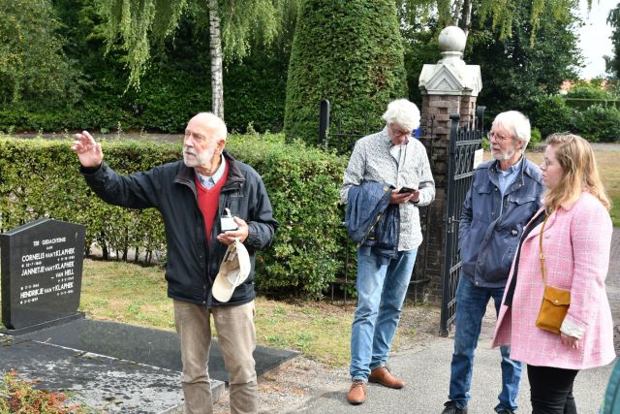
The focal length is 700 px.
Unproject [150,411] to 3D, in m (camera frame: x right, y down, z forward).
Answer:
(-0.97, 1.24, 4.28)

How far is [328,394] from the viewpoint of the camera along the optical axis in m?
4.96

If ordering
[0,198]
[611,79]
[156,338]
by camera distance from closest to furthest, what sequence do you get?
1. [156,338]
2. [0,198]
3. [611,79]

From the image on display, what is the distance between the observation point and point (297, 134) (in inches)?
320

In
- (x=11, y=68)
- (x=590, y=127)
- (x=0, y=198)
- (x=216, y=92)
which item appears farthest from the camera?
(x=590, y=127)

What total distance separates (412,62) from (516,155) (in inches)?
880

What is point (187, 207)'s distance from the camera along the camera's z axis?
3785 millimetres

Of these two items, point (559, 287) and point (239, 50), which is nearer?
point (559, 287)

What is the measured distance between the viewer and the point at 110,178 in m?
3.74

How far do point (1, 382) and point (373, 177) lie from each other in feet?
9.07

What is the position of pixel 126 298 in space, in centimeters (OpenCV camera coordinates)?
(-194, 96, 742)

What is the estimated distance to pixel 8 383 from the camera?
430 cm

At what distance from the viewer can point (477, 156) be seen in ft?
22.8

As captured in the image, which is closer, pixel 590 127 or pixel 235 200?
pixel 235 200

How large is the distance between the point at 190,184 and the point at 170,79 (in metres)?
27.7

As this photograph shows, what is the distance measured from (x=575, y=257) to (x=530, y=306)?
350 millimetres

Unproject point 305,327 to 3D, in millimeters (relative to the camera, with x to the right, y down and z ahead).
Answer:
(-40, 1115, 6531)

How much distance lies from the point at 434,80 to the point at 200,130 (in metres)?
4.11

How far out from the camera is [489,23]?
26922mm

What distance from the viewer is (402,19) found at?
84.3ft

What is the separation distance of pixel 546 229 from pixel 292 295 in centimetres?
444

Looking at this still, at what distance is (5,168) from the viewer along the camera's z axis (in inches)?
364

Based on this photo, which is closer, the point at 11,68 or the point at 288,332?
the point at 288,332
